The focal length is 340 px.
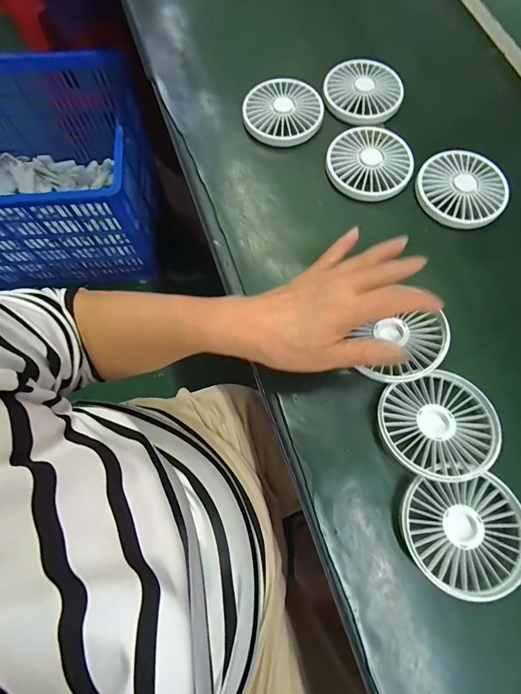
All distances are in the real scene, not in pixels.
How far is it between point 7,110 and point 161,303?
1.145 metres

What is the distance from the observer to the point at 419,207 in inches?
13.53

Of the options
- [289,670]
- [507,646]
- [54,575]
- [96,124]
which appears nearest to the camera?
[54,575]

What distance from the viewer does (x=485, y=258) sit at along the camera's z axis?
0.338 m

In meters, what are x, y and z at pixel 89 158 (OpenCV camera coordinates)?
(-0.592, -0.654, 1.183)

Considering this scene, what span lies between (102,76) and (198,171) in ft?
2.913

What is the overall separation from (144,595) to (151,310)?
0.196m

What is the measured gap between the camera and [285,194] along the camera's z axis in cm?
35.9

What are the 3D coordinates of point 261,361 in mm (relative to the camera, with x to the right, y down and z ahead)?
(1, 11, 258)

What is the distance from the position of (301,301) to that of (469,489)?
0.633 feet

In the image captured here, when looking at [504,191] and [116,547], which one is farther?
[504,191]

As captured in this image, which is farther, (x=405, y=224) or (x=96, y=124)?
(x=96, y=124)

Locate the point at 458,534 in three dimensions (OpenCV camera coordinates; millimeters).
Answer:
(147, 138, 252)

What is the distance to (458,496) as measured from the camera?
259 millimetres

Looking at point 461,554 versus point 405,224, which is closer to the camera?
point 461,554

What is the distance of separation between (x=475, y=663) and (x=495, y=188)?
0.399 meters

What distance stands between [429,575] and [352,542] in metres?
0.055

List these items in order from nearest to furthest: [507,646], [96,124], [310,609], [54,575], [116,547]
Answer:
[54,575], [116,547], [507,646], [310,609], [96,124]

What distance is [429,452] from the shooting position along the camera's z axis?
264mm

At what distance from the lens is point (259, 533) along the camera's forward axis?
0.393 meters

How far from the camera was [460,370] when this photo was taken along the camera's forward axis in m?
0.293

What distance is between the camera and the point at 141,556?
19.5 centimetres

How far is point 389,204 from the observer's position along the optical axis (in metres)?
0.349
